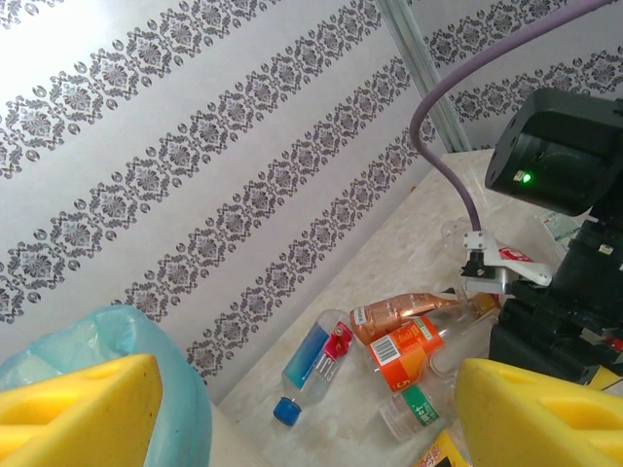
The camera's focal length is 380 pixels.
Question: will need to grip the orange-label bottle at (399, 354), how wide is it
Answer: 50 mm

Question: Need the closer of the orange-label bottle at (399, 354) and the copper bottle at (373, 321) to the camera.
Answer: the orange-label bottle

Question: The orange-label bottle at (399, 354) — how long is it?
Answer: 74 mm

